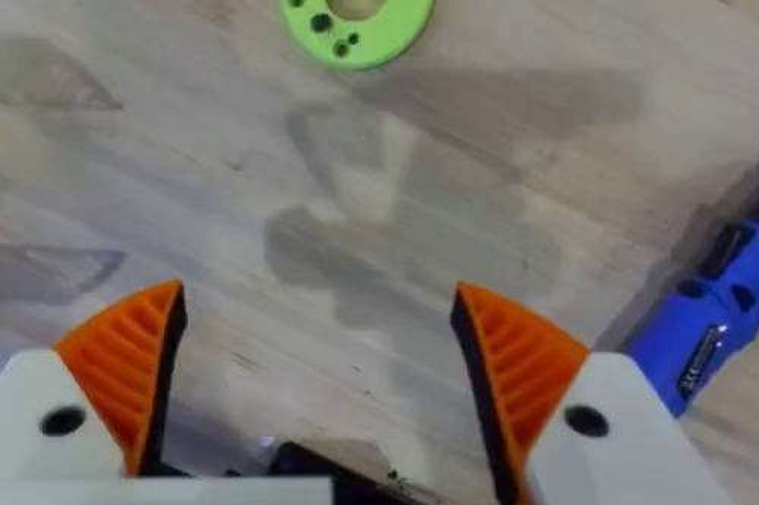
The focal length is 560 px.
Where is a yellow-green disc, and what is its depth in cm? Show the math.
Pixel: (357, 23)
Edges: (292, 34), (418, 34)
Size in pixels = 418 - 292 = 126 px
Physical size: about 7.3 cm
Depth = focal length * physical size / size in pixels = 560 * 7.3 / 126 = 32.4 cm
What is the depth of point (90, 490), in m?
0.098
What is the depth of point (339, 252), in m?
0.379
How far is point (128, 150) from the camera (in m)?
0.373
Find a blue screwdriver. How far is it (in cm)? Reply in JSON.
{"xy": [714, 310], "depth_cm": 32.7}
